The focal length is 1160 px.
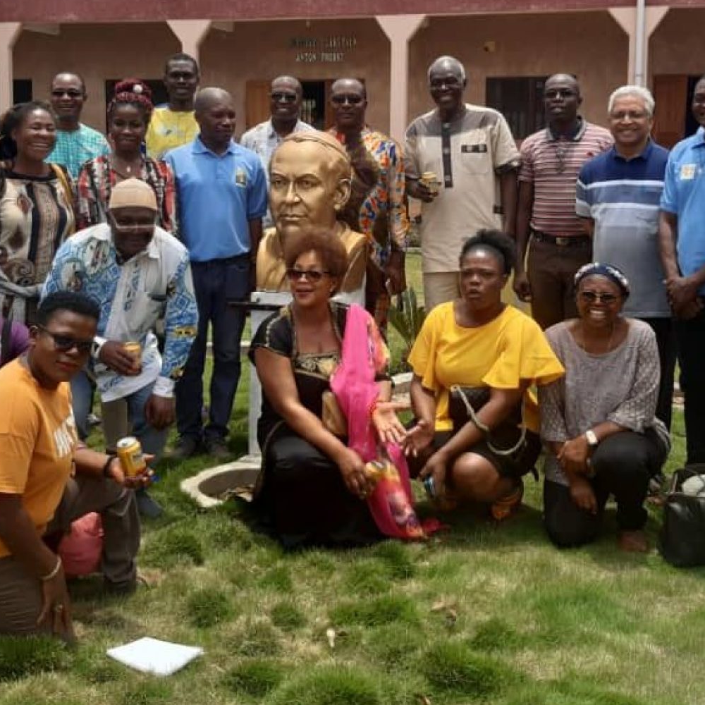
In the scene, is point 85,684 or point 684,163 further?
point 684,163

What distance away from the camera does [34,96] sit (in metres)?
21.8

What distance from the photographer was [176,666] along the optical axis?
13.1ft

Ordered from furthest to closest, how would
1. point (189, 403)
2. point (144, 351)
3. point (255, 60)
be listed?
point (255, 60) > point (189, 403) > point (144, 351)

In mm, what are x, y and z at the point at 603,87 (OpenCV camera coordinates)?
(4081, -4322, 18976)

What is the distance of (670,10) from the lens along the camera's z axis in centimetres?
1846

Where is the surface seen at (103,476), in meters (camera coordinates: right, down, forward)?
(-0.96, 0.48, 4.51)

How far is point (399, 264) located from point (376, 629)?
2.78m

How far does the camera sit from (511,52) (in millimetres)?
19333

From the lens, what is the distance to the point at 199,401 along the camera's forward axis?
22.3 feet

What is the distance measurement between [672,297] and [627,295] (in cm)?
57

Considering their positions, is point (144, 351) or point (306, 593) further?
point (144, 351)

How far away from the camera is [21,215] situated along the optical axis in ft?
17.9

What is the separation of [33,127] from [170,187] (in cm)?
98

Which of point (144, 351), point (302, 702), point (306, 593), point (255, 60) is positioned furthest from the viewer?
point (255, 60)

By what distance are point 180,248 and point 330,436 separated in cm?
119

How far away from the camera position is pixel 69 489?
14.6 feet

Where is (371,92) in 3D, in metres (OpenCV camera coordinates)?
(0.33, -4.56, 20.39)

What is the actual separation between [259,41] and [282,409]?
16.3m

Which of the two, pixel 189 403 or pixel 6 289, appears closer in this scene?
pixel 6 289

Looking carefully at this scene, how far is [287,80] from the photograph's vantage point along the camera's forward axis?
731 centimetres

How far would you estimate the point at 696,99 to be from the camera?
19.2ft

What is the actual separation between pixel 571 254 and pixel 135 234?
2.63m
